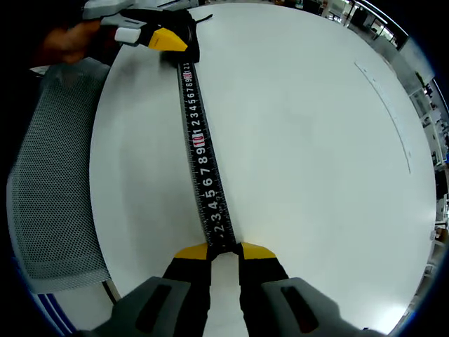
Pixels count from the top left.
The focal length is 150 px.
### Planning a pinch grasp on the black tape measure at pixel <209, 194>: how wide is it?
0.9 inches

### How far from the camera would you say the black tape measure at pixel <209, 194> is?
4.7 inches

